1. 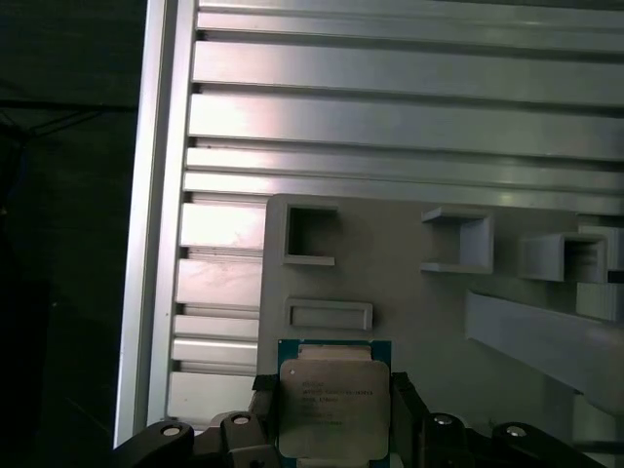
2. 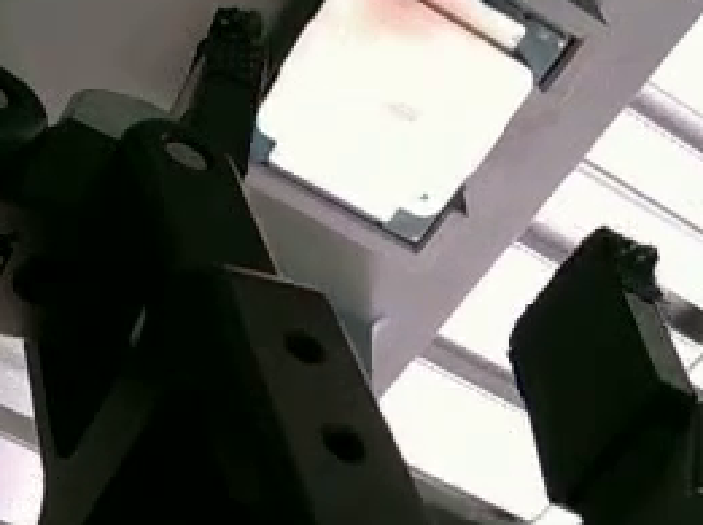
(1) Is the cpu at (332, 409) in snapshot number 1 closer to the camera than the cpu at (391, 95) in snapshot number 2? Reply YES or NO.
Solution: YES
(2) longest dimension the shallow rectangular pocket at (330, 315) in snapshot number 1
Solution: 56 millimeters
